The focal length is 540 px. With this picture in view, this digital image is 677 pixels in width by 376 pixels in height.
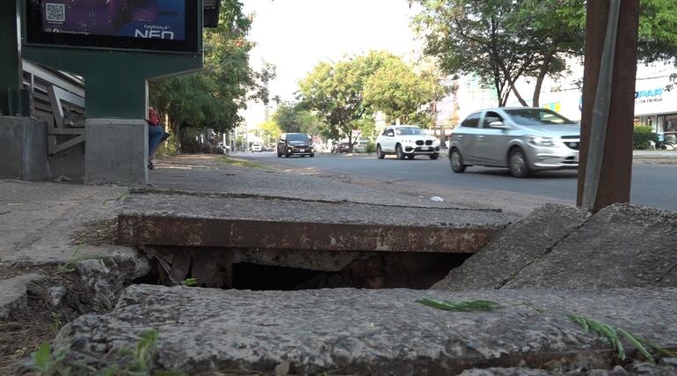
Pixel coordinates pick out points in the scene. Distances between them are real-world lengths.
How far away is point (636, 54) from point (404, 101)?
125 ft

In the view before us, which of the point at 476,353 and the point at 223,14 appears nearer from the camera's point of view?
the point at 476,353

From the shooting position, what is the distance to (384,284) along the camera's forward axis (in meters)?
3.88

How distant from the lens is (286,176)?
978cm

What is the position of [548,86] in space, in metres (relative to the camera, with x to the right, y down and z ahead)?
(18.04, -8.70, 46.84)

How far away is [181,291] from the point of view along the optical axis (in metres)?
2.23

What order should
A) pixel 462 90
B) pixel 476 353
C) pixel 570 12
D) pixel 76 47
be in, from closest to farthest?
pixel 476 353
pixel 76 47
pixel 570 12
pixel 462 90

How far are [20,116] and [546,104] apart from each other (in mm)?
45706

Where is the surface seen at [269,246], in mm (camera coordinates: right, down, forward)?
(-426, 359, 3365)

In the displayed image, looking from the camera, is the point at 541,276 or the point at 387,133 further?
the point at 387,133

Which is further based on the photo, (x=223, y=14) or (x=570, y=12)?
(x=570, y=12)

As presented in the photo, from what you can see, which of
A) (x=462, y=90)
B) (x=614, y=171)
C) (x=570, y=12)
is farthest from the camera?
(x=462, y=90)

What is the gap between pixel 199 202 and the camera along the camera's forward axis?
4.21 metres

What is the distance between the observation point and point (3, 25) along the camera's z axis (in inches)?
260

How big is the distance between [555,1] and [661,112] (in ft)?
90.6

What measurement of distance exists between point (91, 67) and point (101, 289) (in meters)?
4.21

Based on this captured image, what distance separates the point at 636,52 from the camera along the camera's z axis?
365 centimetres

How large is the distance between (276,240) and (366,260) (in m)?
0.75

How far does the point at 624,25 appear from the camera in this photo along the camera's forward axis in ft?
11.8

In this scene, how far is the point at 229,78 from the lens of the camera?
24.8m

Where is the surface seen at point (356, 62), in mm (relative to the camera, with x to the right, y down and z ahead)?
(1597, -11140, 48250)

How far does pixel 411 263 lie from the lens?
3.91m

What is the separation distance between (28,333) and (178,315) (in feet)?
1.85
